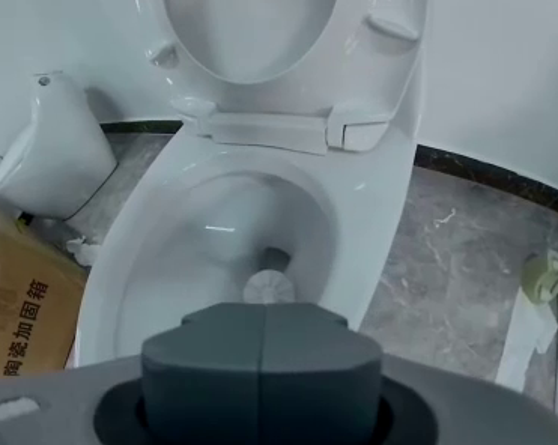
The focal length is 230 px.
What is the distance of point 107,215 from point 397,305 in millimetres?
1184

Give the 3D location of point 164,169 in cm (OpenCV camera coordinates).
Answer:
(-18.5, -8.8, 33.8)

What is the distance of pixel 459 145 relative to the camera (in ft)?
1.881

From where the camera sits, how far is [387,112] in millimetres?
217

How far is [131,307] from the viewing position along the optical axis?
28.0cm

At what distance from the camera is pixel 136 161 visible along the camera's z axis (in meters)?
1.052

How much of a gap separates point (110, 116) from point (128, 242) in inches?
53.25

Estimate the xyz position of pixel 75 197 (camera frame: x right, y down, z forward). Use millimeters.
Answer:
(-1043, -137, 918)

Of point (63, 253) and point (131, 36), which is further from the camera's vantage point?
point (63, 253)

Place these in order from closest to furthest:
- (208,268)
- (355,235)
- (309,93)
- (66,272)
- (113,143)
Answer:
(355,235) < (309,93) < (208,268) < (66,272) < (113,143)

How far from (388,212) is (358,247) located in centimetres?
5.2

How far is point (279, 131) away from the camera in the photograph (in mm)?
280

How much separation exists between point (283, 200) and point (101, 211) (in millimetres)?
1004

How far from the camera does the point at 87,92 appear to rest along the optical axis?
0.963 meters

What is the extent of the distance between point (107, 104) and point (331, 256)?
1.488 m

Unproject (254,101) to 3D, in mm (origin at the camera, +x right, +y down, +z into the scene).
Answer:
(-30, -160, 278)

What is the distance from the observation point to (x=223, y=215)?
0.437m

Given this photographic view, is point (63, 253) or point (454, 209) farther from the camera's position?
point (63, 253)

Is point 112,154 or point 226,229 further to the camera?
point 112,154

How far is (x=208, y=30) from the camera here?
0.824 feet

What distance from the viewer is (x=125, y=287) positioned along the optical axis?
27.7 cm

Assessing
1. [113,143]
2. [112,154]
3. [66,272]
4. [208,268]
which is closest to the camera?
[208,268]

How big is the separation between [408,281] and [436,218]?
0.221 m
